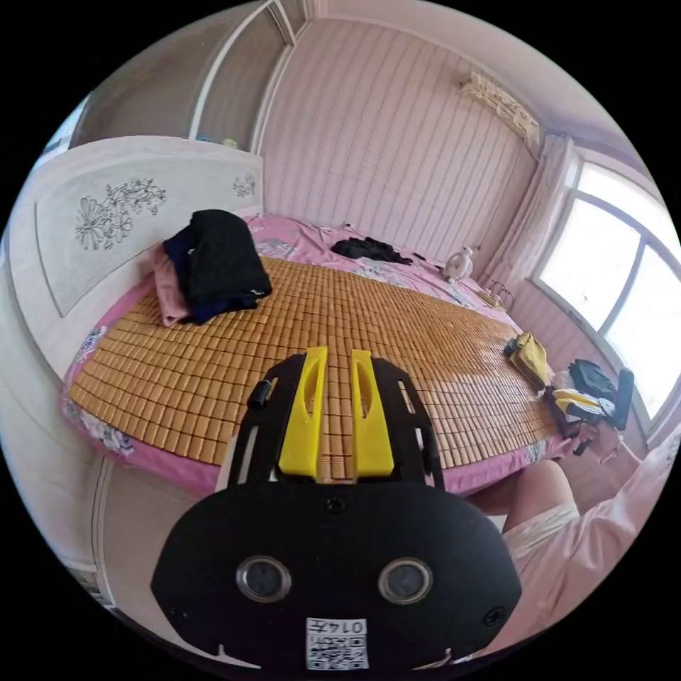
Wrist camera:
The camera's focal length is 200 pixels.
Prompt: the camera and the spot at 236,225 more than 30 inches apart? Answer yes or no.
Response: no

Prompt: If I'm looking through this camera, how far away is the spot at 482,356? I need it in inches. No need to be exact. Use a full sentence.
Response: The distance from the camera to the spot at 482,356 is 30 inches.

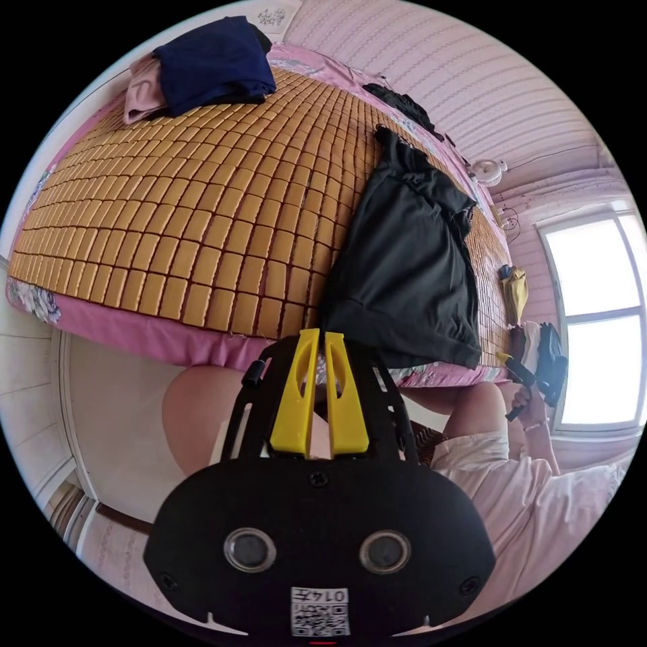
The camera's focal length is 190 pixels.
Prompt: the camera and the spot at 158,292 more than 10 inches apart? Answer yes or no.
Response: no

Prompt: If I'm looking through this camera, how far away is the spot at 472,231? I need it in inches. No need to be exact. Use a full sentence.
Response: The distance from the camera to the spot at 472,231 is 22 inches.

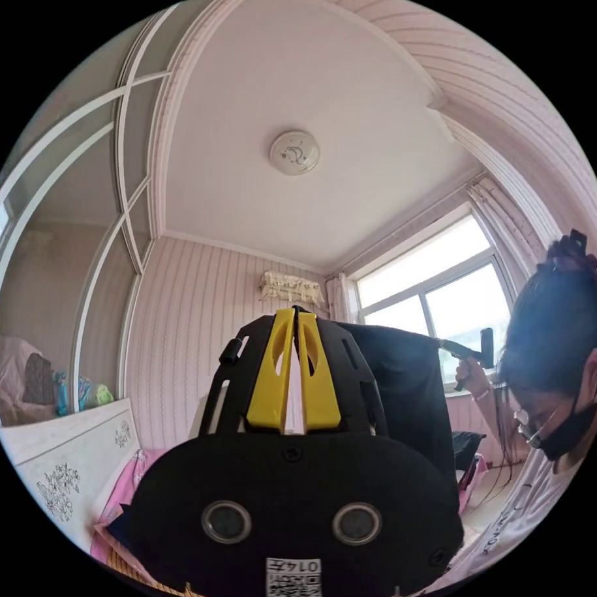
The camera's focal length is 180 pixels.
Prompt: the camera and the spot at 240,279 more than 75 inches apart? Answer yes or no.
Response: yes

Prompt: If I'm looking through this camera, how far away is the spot at 222,257? I need it in inches. No need to be exact. Use a full sentence.
Response: The distance from the camera to the spot at 222,257 is 100 inches.

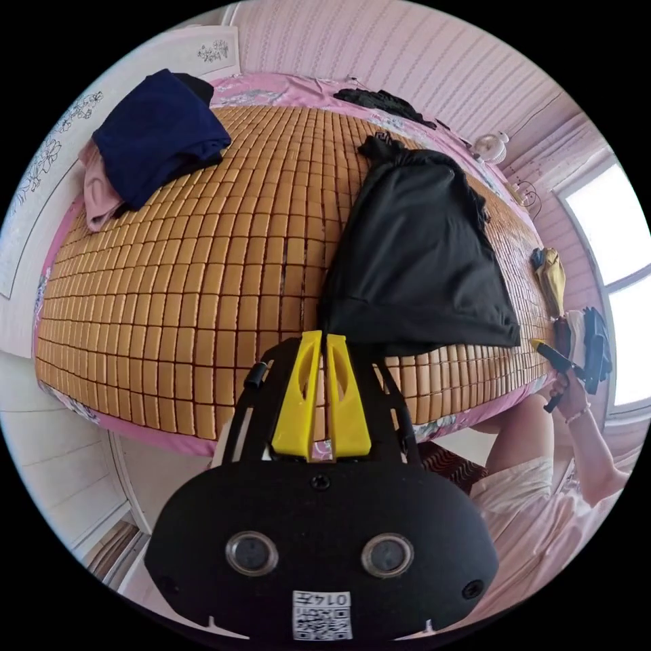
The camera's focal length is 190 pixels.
Prompt: the camera and the spot at 331,207 more than 20 inches apart? Answer yes or no.
Response: no

Prompt: If I'm looking through this camera, how far away is the spot at 251,352? I need it in inches. No need to be exact. Use a full sentence.
Response: The distance from the camera to the spot at 251,352 is 8 inches.

